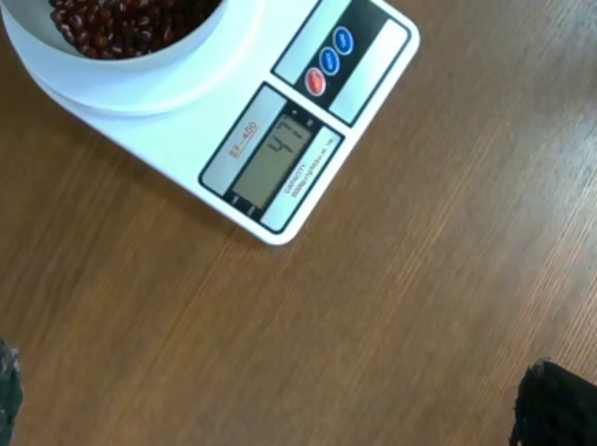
Query: For alignment with the scale @ x=316, y=108, would you move the gripper left or right?
Result: right
Query: The scale @ x=316, y=108 — how far ahead of the fingertips along the approach axis?
Result: about 22.4 centimetres
